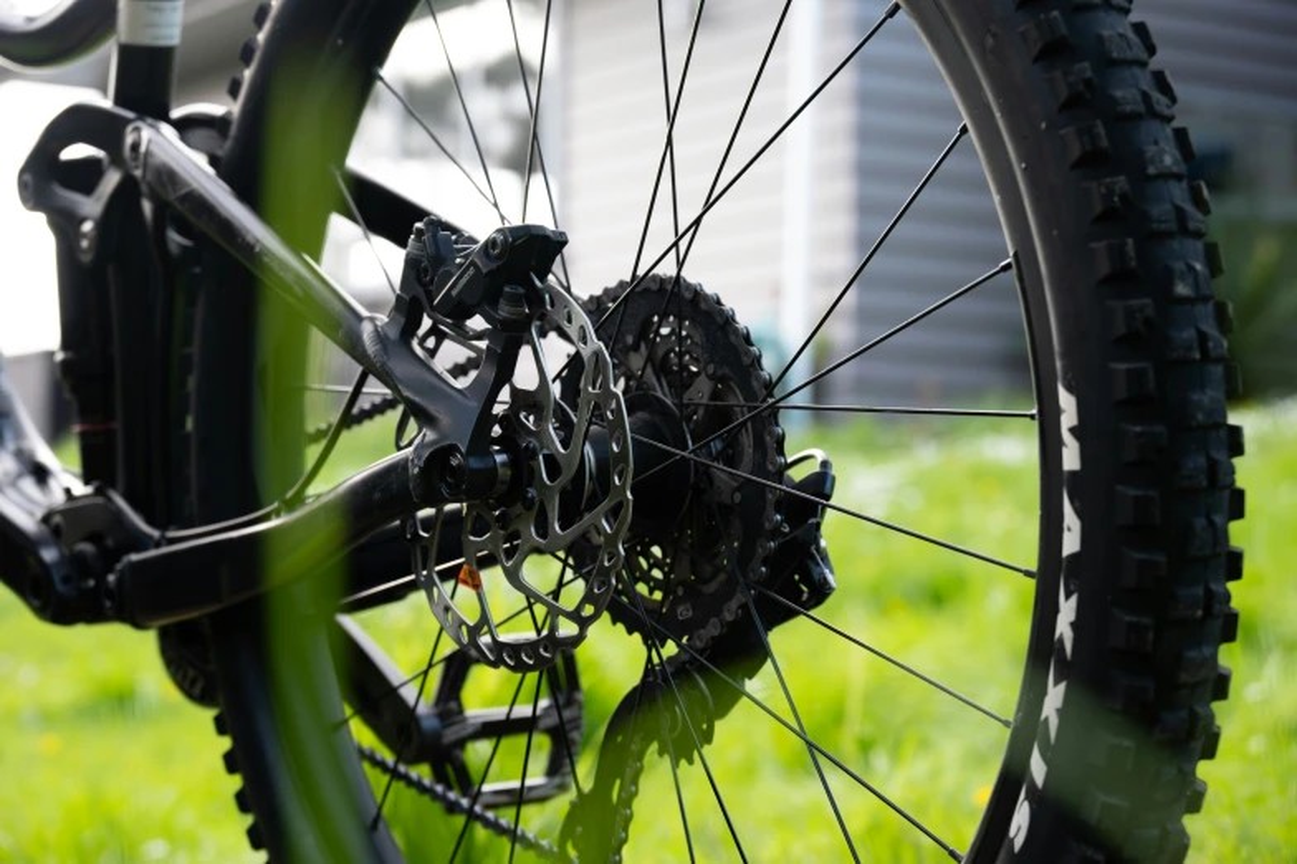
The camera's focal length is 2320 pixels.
Operator: Depth estimate for the disc brake rotor at pixel (545,504), please. Use feet. No need to be exact.
Robot: roughly 4 feet
